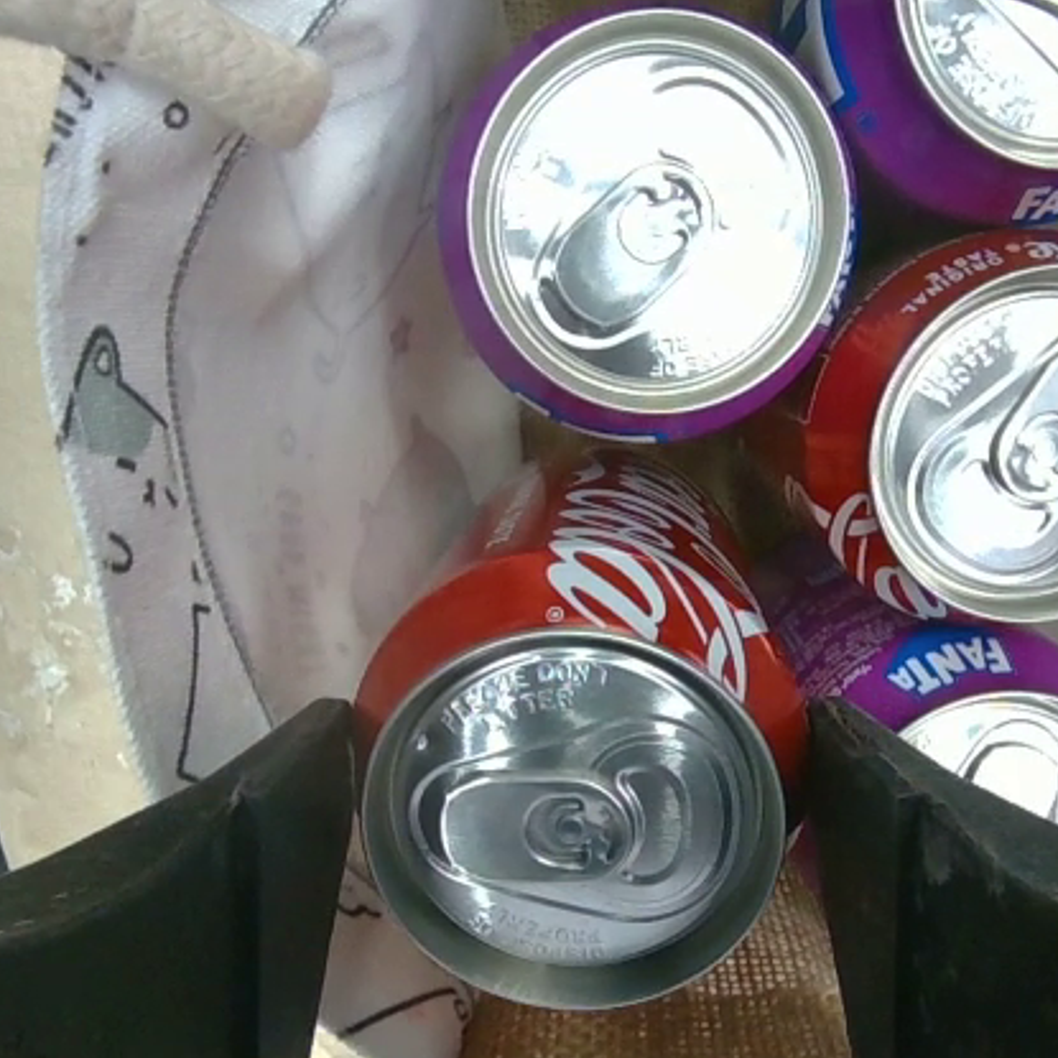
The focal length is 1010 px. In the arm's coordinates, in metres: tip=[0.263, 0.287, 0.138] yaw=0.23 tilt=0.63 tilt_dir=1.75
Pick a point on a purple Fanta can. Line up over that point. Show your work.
Purple Fanta can: at (992, 100)
Going straight down, the gripper lands at: (580, 716)
Offset right in the picture ≈ 0.058 m
Offset up in the picture ≈ 0.086 m
Picture right, in the arm's axes = (cos(yaw), sin(yaw)) = (cos(0.23), sin(0.23)) = (0.974, 0.228)
Picture up, in the arm's axes = (-sin(yaw), cos(yaw)) = (-0.228, 0.974)
Move = offset right × picture right + offset up × picture up = 0.058 × (0.974, 0.228) + 0.086 × (-0.228, 0.974) = (0.037, 0.097) m
New position = tip + move = (0.263, 0.287) + (0.037, 0.097) = (0.300, 0.384) m
Length of the move = √(0.037² + 0.097²) = 0.104 m
Lined up before moving (within 0.02 m)? 0.104 ≥ 0.02, so no
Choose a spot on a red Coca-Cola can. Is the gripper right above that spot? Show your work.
Red Coca-Cola can: at (585, 722)
Going straight down, the gripper lands at: (580, 716)
Offset right in the picture ≈ 0.000 m
Offset up in the picture ≈ 0.009 m
Picture right, in the arm's axes = (cos(yaw), sin(yaw)) = (cos(0.23), sin(0.23)) = (0.974, 0.228)
Picture up, in the arm's axes = (-sin(yaw), cos(yaw)) = (-0.228, 0.974)
Move = offset right × picture right + offset up × picture up = 0.000 × (0.974, 0.228) + 0.009 × (-0.228, 0.974) = (-0.002, 0.009) m
New position = tip + move = (0.263, 0.287) + (-0.002, 0.009) = (0.261, 0.296) m
Length of the move = √((-0.002)² + 0.009²) = 0.009 m
Lined up (within 0.02 m)? 0.009 < 0.02, so yes
